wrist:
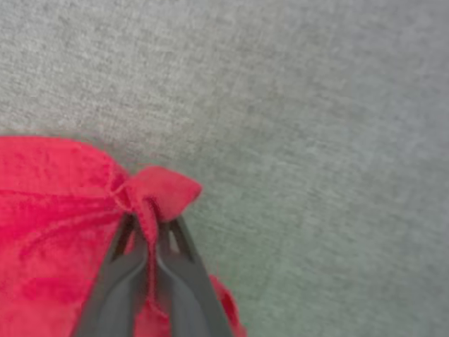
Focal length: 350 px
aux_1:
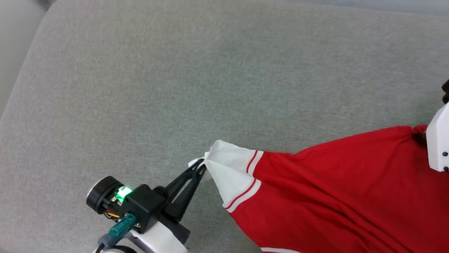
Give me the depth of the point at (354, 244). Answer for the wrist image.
Its depth is about 11.7 cm.

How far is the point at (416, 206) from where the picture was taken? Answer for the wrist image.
I'd say 12.0 cm.

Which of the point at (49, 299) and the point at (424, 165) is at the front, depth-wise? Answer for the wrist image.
Closer: the point at (49, 299)

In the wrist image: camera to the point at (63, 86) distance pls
10.0 cm, roughly.

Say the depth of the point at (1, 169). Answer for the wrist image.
9.5 cm, roughly.

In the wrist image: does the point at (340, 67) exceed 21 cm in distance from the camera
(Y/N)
N

